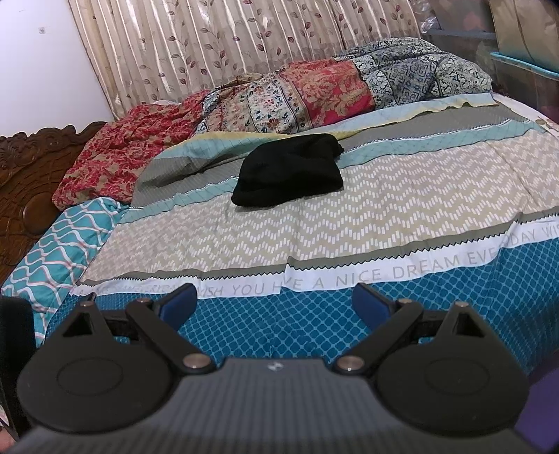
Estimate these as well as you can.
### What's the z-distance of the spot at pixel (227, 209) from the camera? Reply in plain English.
About 58.9 cm from the camera.

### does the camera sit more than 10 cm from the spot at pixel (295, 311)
yes

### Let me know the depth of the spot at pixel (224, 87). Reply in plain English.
The spot at pixel (224, 87) sits about 101.2 cm away.

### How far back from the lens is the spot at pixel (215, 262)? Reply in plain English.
It's 45.2 cm away.

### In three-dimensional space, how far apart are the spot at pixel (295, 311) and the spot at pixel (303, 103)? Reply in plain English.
Estimated: 65.1 cm.

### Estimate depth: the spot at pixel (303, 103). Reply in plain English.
It's roughly 74.2 cm from the lens.

